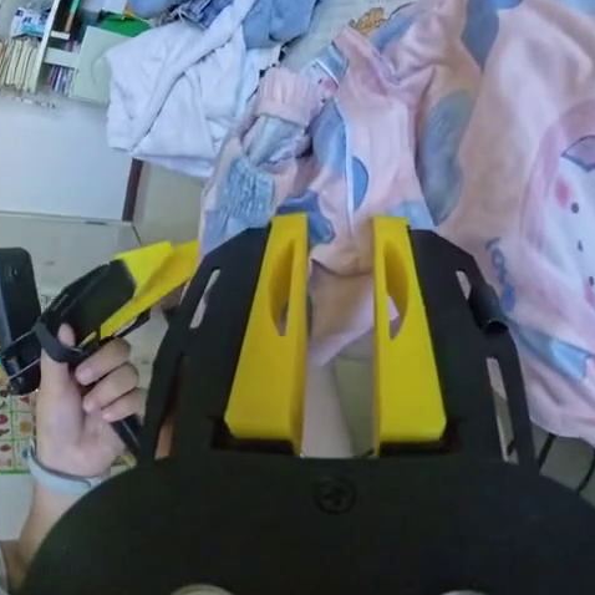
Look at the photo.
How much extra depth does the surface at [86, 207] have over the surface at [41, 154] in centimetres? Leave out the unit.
38
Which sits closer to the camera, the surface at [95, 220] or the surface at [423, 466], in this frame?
surface at [423, 466]
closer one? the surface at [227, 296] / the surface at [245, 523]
surface at [245, 523]
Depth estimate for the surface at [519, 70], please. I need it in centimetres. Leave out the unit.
9
